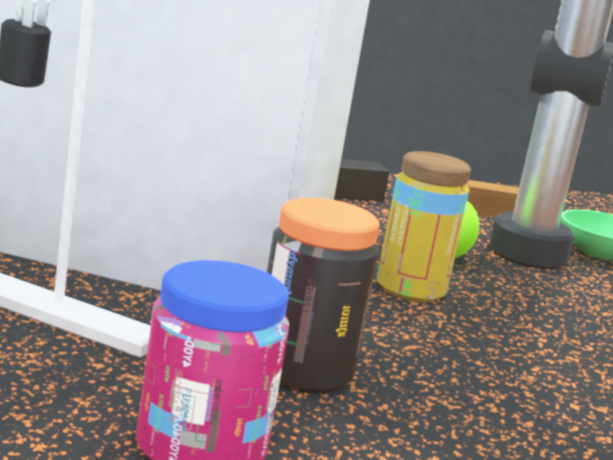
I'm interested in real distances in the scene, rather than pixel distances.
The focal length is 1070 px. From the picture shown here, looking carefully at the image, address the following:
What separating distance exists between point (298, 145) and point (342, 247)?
13.6cm

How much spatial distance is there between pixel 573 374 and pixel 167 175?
34.8 centimetres

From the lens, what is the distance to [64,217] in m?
0.742

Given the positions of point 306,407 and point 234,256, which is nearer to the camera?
point 306,407

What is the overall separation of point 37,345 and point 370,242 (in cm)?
23.4

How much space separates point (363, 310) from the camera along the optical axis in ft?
2.348

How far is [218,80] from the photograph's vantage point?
0.793 metres

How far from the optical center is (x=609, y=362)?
0.858 meters

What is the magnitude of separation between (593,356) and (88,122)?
44.2 centimetres

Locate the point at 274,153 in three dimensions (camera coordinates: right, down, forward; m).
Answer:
(-0.024, -0.057, 0.799)

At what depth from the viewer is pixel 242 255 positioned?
0.826 m

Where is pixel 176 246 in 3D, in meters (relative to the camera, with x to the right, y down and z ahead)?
(-0.101, 0.013, 0.836)

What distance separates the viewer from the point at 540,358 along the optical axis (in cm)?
84.2

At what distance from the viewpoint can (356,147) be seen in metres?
1.678

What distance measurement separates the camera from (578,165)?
179.0cm

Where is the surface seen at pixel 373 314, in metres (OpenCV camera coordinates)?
(0.054, 0.069, 0.873)

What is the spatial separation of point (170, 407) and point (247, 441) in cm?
4.8

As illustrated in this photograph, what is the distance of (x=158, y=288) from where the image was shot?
85.0cm

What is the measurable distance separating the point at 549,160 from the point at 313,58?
0.356 meters
